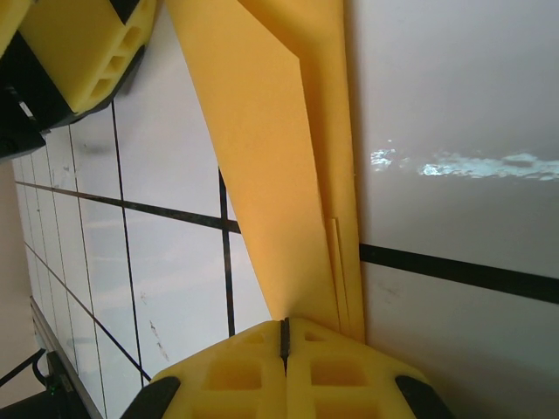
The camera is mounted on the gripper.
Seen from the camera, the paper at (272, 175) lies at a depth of 8.7 centimeters.
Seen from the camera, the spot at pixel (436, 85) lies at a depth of 6.1 centimeters.
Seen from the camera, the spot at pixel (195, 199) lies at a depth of 13.0 centimeters.
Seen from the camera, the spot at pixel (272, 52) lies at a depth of 7.7 centimeters.
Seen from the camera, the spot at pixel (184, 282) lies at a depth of 14.5 centimeters.
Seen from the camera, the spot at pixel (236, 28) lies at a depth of 8.4 centimeters.
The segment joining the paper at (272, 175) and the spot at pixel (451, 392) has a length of 6.0 centimeters.
